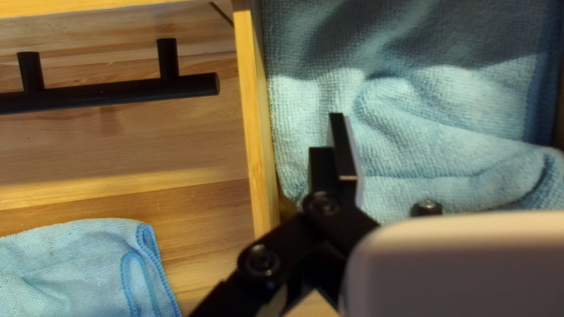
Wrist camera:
Guess how far the point at (333, 13) is from the lens.
[A] 11 inches
[B] 7 inches
-> [B]
Guess how far the point at (147, 129) is from the lens.
[A] 40 inches
[B] 22 inches
[C] 12 inches
-> [C]
Guess how far the point at (135, 256) is from the lens.
[A] 12 inches
[B] 6 inches
[C] 55 inches
[D] 26 inches
-> [A]
Guess how far the point at (4, 265) is from the lens.
[A] 13 inches
[B] 7 inches
-> [A]
Guess how far the point at (354, 31) is from the lens.
[A] 11 inches
[B] 5 inches
[C] 17 inches
[D] 7 inches
-> [D]
